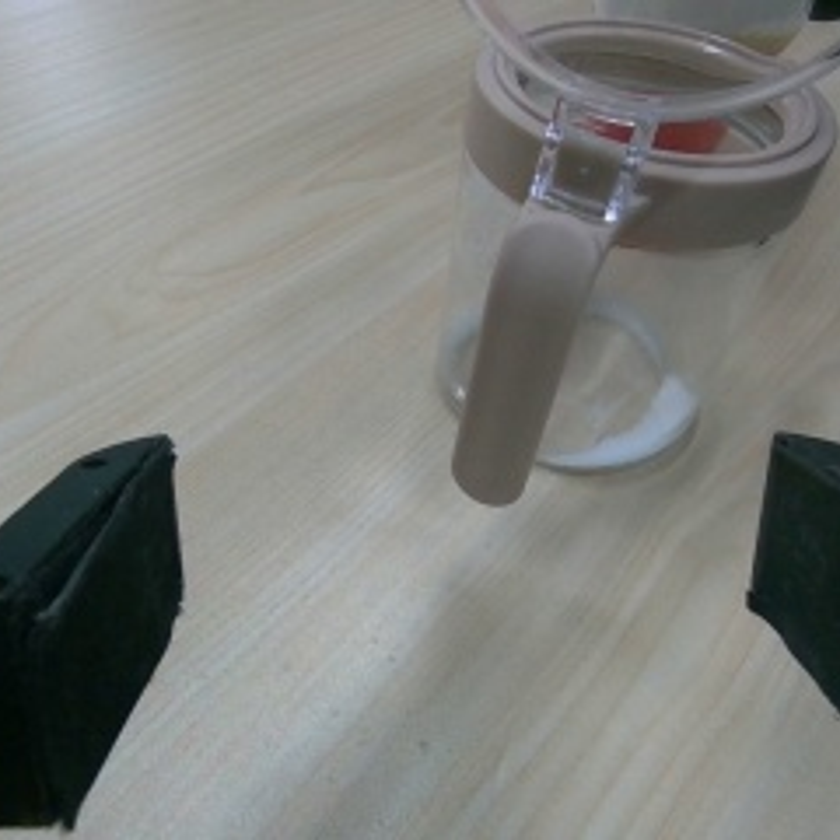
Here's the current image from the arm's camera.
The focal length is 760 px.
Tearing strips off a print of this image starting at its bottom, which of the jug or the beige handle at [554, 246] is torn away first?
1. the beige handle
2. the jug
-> 2
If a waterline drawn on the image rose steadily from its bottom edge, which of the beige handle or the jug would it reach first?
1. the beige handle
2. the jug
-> 2
